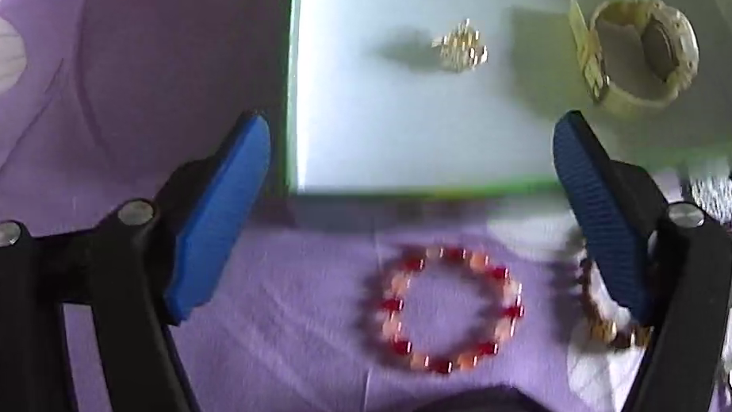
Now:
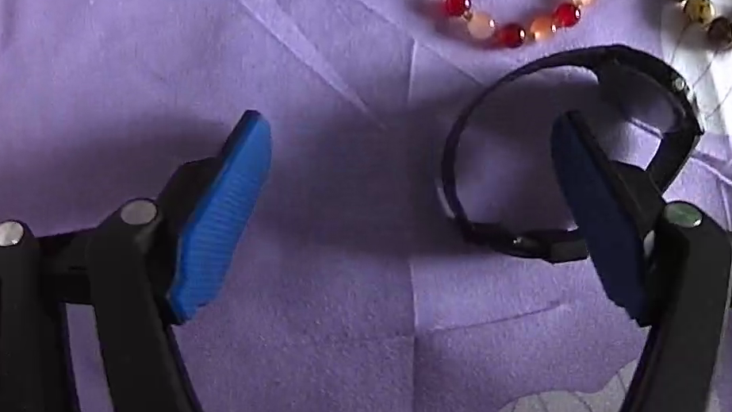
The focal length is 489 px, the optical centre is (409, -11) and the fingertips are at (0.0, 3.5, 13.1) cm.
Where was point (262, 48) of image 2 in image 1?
[256, 374]
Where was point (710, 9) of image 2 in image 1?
[612, 329]
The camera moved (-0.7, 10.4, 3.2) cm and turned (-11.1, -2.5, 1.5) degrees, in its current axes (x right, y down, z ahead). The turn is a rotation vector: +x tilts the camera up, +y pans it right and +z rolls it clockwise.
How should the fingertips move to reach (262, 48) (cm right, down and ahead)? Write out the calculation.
Match in image 1: (256, 374)
Lens distortion: too large to triangulate
Depth ≈ 13.7 cm
Right of the camera ≈ -4.3 cm
Down from the camera ≈ 1.7 cm
Offset = (right, down, depth) - fingertips = (-4.3, 1.7, 13.7) - (0.0, 3.5, 13.1) = (-4.3, -1.8, 0.6) cm
Is that point where the fingertips would close? maybe
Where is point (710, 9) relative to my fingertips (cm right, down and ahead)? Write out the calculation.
Match in image 1: (612, 329)
Lens distortion: too large to triangulate
Depth ≈ 14.6 cm
Right of the camera ≈ 10.5 cm
Down from the camera ≈ 0.7 cm
Offset = (right, down, depth) - fingertips = (10.5, 0.7, 14.6) - (0.0, 3.5, 13.1) = (10.5, -2.8, 1.5) cm
Is that point where the fingertips would close? no
